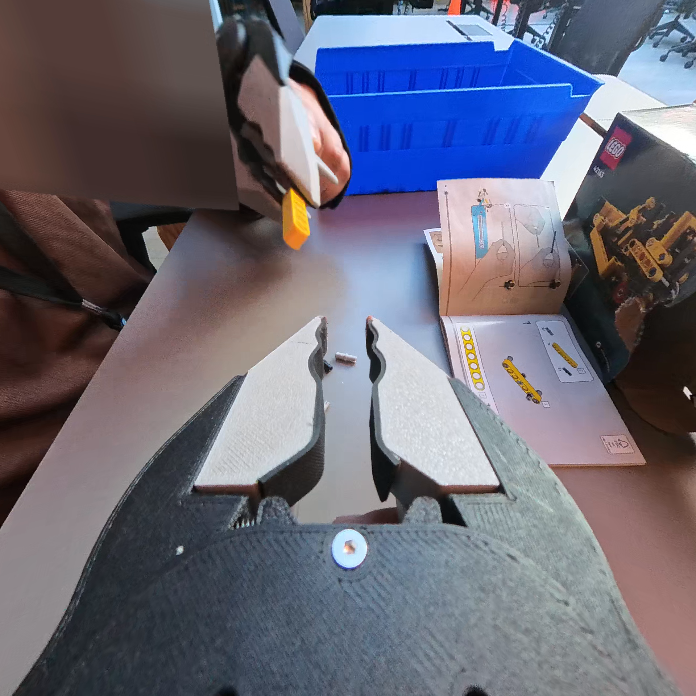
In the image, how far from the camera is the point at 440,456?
7.0 cm

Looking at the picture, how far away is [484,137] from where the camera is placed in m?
0.32

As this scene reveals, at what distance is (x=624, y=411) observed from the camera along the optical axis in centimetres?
19.8

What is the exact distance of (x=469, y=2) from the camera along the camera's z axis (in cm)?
458.8

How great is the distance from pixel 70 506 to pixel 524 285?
341 mm

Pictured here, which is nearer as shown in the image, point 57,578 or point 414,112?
point 57,578

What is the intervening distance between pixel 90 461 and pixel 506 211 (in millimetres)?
353

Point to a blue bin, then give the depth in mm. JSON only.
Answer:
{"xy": [444, 113], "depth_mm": 300}

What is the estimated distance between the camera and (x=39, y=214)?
0.23 metres

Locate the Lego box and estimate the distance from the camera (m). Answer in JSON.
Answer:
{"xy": [640, 233], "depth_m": 0.180}

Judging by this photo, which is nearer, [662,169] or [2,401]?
[662,169]

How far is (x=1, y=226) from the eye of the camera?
207 millimetres

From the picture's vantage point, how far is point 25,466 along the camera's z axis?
21.3cm

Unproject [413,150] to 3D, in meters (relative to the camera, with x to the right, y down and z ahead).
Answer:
(0.073, -0.222, 0.329)

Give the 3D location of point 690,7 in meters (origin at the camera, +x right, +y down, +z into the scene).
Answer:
(4.098, -4.077, 3.492)

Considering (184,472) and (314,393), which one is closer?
(184,472)

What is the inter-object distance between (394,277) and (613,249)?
0.522 ft

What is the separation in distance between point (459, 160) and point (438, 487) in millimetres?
393

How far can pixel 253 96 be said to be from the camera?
0.522 feet

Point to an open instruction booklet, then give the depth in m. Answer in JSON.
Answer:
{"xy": [527, 376], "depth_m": 0.211}

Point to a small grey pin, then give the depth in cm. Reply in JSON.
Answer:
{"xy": [345, 357], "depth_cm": 22.2}
